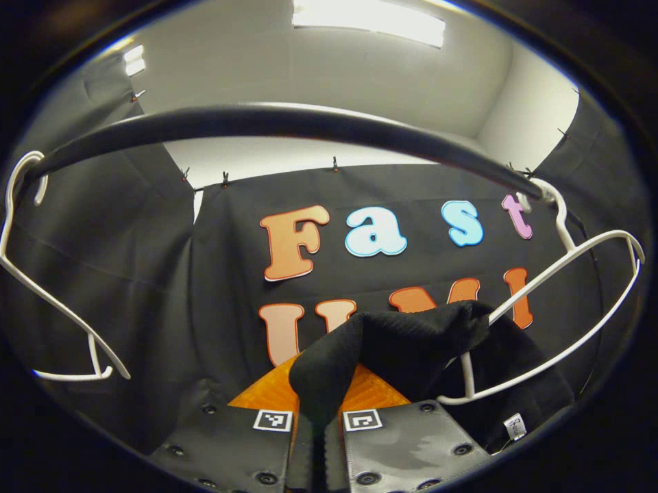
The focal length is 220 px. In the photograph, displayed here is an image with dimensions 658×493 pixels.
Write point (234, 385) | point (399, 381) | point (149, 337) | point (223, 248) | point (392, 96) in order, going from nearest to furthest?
point (399, 381), point (149, 337), point (234, 385), point (223, 248), point (392, 96)

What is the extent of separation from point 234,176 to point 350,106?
4.335ft

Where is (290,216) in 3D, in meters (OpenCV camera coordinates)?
(-0.157, -0.144, 0.894)

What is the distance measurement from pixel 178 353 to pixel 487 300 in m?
1.154

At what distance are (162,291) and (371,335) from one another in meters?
0.782

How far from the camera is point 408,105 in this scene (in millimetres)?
1539

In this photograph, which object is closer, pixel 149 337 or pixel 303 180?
pixel 149 337

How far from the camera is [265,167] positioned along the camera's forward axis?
3.762ft

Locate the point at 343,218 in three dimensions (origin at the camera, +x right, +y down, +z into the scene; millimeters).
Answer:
(57, -126, 875)

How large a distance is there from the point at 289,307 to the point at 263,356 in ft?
0.795

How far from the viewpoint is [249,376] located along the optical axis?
0.661 meters

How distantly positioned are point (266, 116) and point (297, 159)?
1219 millimetres

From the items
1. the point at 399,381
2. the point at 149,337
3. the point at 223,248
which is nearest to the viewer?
the point at 399,381

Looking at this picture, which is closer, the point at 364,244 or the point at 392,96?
the point at 364,244

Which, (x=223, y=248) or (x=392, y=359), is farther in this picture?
(x=223, y=248)

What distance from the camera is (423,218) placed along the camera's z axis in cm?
84.8

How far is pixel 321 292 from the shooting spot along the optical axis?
0.753 meters

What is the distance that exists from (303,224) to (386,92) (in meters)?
1.649

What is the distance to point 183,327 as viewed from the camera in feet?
2.026

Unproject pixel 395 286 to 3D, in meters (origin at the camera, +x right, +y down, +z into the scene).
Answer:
(0.233, 0.159, 0.735)

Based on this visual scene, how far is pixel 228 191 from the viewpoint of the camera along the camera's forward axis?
3.246ft

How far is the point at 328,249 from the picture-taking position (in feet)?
2.691

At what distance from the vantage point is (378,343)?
0.420ft
